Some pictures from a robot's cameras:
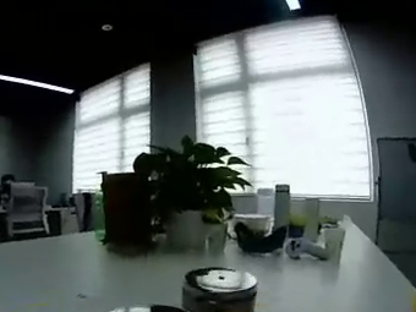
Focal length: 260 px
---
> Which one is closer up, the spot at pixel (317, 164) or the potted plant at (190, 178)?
potted plant at (190, 178)
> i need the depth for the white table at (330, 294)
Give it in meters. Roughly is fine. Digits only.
0.4
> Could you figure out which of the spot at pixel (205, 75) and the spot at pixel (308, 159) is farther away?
spot at pixel (205, 75)
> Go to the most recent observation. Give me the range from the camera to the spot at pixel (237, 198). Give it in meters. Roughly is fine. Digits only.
2.1
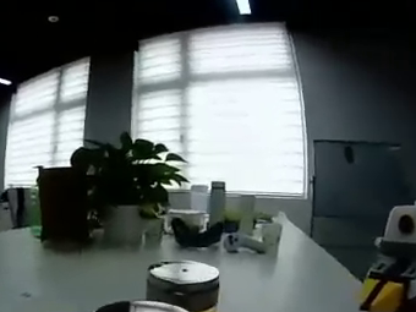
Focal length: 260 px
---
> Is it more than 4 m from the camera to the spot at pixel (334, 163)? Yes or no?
No.
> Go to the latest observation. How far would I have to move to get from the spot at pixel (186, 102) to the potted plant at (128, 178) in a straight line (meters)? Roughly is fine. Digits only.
1.9
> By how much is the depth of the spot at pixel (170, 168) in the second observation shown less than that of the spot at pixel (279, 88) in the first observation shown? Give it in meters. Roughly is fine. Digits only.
1.6
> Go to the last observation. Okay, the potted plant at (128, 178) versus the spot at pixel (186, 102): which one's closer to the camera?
potted plant at (128, 178)
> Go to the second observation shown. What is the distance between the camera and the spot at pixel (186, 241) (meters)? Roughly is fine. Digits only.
0.8
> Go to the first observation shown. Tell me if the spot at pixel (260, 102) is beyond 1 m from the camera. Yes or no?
Yes.
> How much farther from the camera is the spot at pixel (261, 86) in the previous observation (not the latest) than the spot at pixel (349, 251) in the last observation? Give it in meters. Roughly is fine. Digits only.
0.7
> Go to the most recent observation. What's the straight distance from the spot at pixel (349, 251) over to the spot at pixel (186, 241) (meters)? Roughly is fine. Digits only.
1.7
